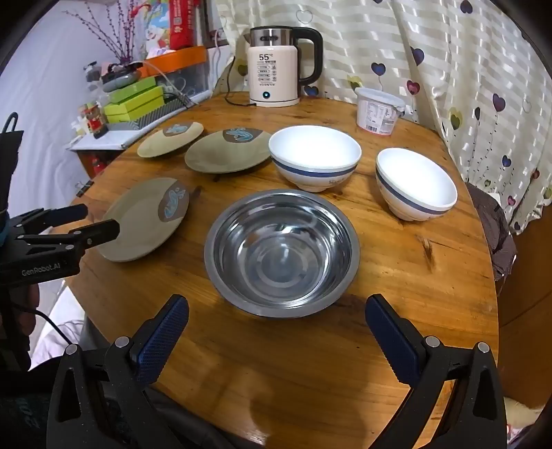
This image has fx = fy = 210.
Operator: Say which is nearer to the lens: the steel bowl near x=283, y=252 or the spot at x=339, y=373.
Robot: It's the spot at x=339, y=373.
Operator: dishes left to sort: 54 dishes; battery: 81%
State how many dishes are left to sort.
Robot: 54 dishes
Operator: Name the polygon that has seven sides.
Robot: A heptagon
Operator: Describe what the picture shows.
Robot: A wooden table holds a shiny metal bowl, two white bowls, three plates, an electric kettle and a plastic tub, with black gripper parts at the edges of the view.
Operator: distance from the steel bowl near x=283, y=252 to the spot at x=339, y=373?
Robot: That's roughly 12.4 cm.
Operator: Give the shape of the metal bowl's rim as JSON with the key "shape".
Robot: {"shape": "round"}
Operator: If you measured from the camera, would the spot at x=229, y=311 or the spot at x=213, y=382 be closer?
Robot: The spot at x=213, y=382, by the look of it.
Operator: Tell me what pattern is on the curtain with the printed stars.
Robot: The curtain has hearts, not stars.
